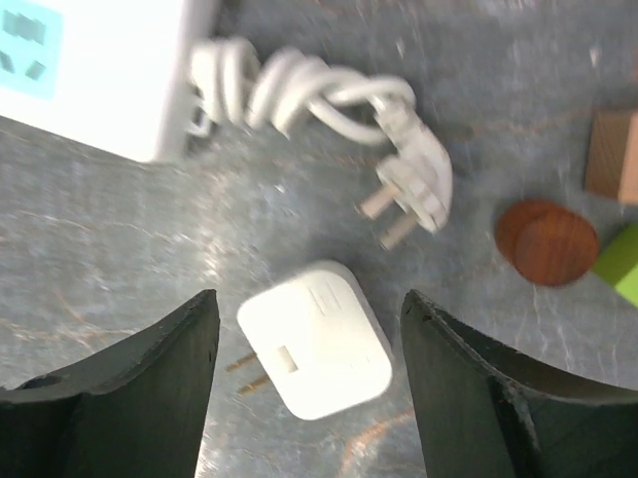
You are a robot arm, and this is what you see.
> If columns are counted from the image's right edge, is the power strip at [72, 66]'s column number minus the white plug at [309, 324]'s positive or negative?
positive
> Measuring distance in pixels from the image's bottom edge, which of the power strip at [72, 66] or the white plug at [309, 324] is closer?
the white plug
> Consider two statements: the power strip at [72, 66] is to the right of the white plug at [309, 324], and the power strip at [72, 66] is to the left of the white plug at [309, 324]. Which statement fails, the first claim or the second claim?
the first claim
